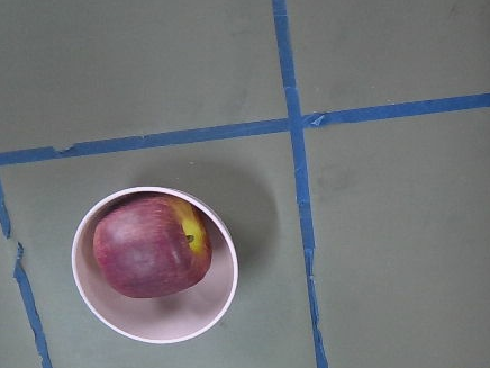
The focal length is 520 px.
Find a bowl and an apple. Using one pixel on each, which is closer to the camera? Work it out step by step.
Bowl: at (173, 317), depth ≈ 41.1 cm
Apple: at (151, 241), depth ≈ 35.3 cm
Comparison: 35.3 < 41.1
Answer: apple
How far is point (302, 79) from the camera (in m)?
0.386
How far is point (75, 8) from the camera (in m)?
0.373
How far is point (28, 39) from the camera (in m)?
0.380
